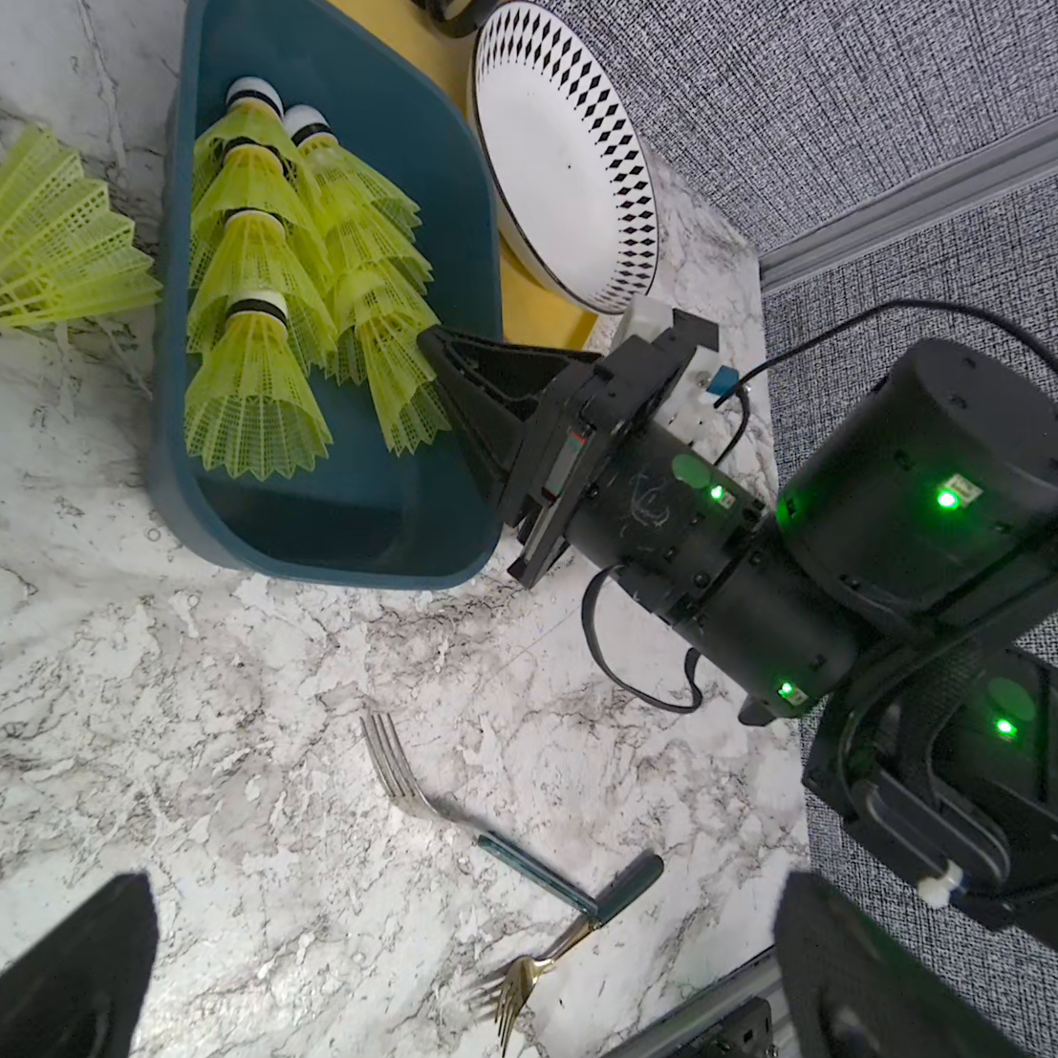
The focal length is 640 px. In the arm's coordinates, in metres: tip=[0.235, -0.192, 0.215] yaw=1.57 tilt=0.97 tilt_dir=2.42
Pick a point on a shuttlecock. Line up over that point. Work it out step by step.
Shuttlecock: at (43, 263)
Spot straight below the gripper: (77, 768)
Error right in the image ≈ -0.037 m
Error up in the image ≈ 0.162 m
Image right, in the arm's axes = (cos(yaw), sin(yaw)) = (cos(1.57), sin(1.57)) = (0.001, 1.000)
Image up, in the arm's axes = (-sin(yaw), cos(yaw)) = (-1.000, 0.001)
Move = error right × image right + error up × image up = -0.037 × (0.001, 1.000) + 0.162 × (-1.000, 0.001) = (-0.162, -0.037) m
Goal = tip + move = (0.235, -0.192) + (-0.162, -0.037) = (0.073, -0.229) m
Distance to move = √((-0.162)² + (-0.037)²) = 0.166 m
Lined up to begin with (within 0.02 m)? 0.166 ≥ 0.02, so no
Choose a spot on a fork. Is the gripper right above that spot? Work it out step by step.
Fork: at (380, 733)
Spot straight below the gripper: (77, 768)
Error right in the image ≈ 0.131 m
Error up in the image ≈ 0.006 m
Image right, in the arm's axes = (cos(yaw), sin(yaw)) = (cos(1.57), sin(1.57)) = (0.001, 1.000)
Image up, in the arm's axes = (-sin(yaw), cos(yaw)) = (-1.000, 0.001)
Move = error right × image right + error up × image up = 0.131 × (0.001, 1.000) + 0.006 × (-1.000, 0.001) = (-0.006, 0.131) m
Goal = tip + move = (0.235, -0.192) + (-0.006, 0.131) = (0.229, -0.061) m
Distance to move = √((-0.006)² + 0.131²) = 0.131 m
Lined up (within 0.02 m)? 0.131 ≥ 0.02, so no
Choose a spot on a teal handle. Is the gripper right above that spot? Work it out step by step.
Teal handle: at (641, 873)
Spot straight below the gripper: (77, 768)
Error right in the image ≈ 0.360 m
Error up in the image ≈ -0.094 m
Image right, in the arm's axes = (cos(yaw), sin(yaw)) = (cos(1.57), sin(1.57)) = (0.001, 1.000)
Image up, in the arm's axes = (-sin(yaw), cos(yaw)) = (-1.000, 0.001)
Move = error right × image right + error up × image up = 0.360 × (0.001, 1.000) + (-0.094) × (-1.000, 0.001) = (0.094, 0.360) m
Goal = tip + move = (0.235, -0.192) + (0.094, 0.360) = (0.329, 0.168) m
Distance to move = √(0.094² + 0.360²) = 0.372 m
Lined up (within 0.02 m)? 0.372 ≥ 0.02, so no
